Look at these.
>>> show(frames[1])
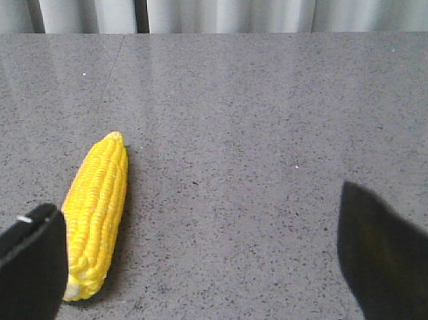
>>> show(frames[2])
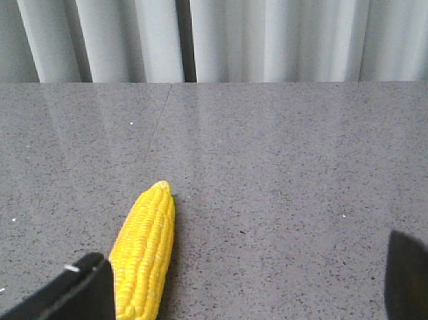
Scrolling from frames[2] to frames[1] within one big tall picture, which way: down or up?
Down
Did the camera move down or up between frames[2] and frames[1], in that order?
Down
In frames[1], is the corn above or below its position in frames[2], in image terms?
Above
